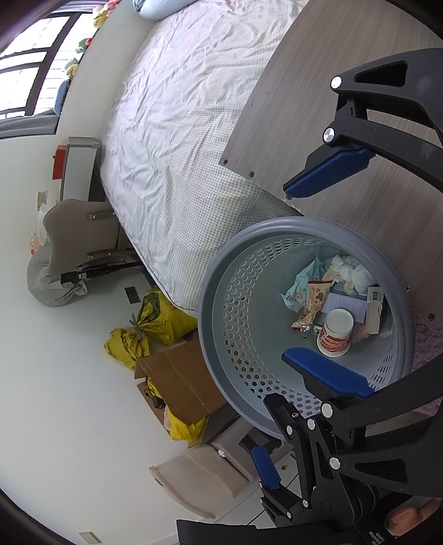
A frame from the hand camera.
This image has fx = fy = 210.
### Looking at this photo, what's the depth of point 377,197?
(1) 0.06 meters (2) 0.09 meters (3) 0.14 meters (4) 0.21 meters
3

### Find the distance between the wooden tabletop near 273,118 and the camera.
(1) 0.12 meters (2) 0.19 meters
2

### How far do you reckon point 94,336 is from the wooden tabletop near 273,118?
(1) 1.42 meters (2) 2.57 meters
1

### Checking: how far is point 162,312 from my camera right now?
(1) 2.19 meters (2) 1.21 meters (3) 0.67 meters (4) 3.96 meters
2

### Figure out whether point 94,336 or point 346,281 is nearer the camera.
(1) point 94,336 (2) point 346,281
2

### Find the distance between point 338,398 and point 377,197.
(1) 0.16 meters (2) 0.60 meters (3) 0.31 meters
1

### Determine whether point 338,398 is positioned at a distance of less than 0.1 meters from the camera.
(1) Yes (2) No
1

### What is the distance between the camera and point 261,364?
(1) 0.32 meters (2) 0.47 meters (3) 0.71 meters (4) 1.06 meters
1

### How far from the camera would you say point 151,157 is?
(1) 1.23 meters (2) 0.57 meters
2

